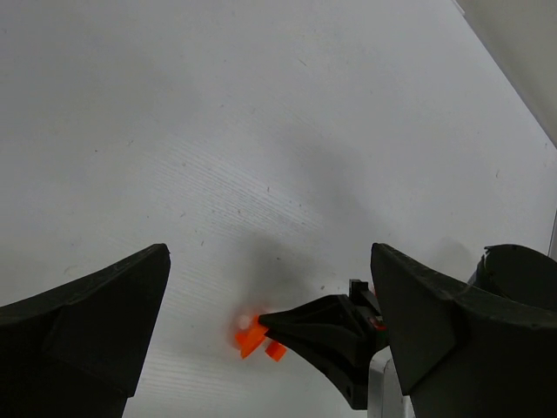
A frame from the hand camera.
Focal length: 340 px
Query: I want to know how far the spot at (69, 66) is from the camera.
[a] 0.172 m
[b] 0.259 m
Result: [b] 0.259 m
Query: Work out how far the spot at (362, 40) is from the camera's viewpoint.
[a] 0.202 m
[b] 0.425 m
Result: [b] 0.425 m
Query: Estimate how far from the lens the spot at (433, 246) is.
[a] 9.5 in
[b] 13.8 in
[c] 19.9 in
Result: [c] 19.9 in
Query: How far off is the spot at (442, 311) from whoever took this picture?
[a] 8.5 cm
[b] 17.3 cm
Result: [a] 8.5 cm
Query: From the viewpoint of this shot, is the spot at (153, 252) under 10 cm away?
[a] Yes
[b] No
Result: [b] No
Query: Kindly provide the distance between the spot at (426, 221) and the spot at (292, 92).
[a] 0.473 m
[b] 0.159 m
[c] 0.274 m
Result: [c] 0.274 m
